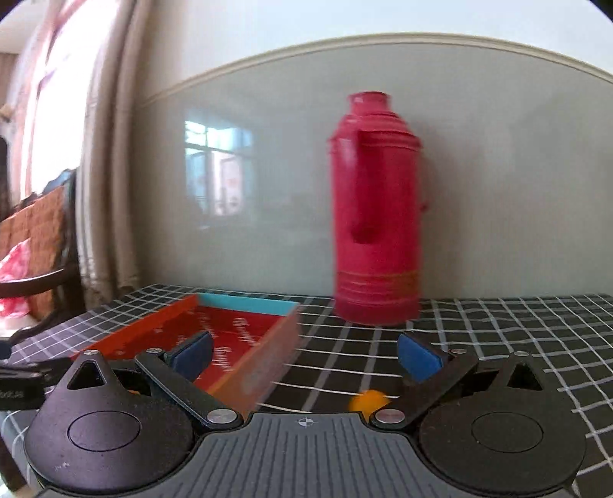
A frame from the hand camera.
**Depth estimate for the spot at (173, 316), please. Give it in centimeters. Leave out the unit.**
36.2

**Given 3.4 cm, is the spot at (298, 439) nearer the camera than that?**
no

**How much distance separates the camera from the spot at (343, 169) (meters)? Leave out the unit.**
0.399

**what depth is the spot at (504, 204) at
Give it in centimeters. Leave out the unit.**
44.6

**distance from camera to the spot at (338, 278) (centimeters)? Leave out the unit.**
46.4

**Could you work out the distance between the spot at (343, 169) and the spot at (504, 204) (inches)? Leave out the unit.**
13.0

